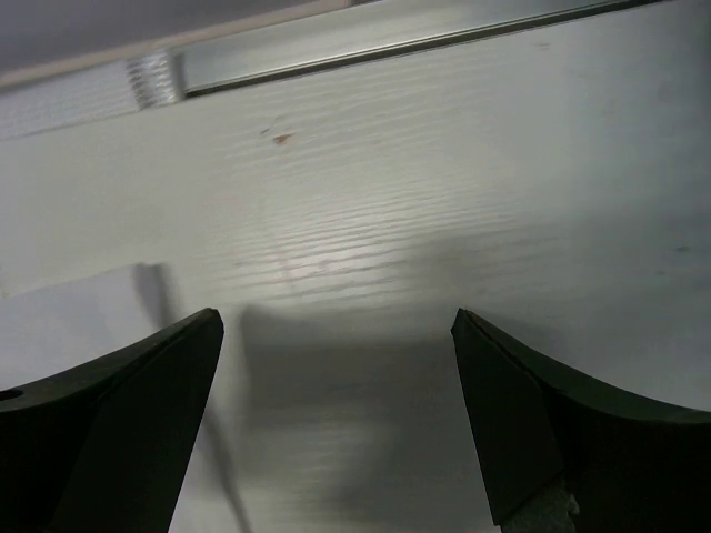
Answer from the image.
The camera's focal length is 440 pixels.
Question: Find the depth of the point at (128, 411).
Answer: Looks like 0.089 meters.

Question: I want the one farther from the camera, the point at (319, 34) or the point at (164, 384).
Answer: The more distant is the point at (319, 34).

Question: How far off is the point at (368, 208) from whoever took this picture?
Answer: 0.155 meters from the camera.

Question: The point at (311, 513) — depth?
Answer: I'd say 0.159 meters.

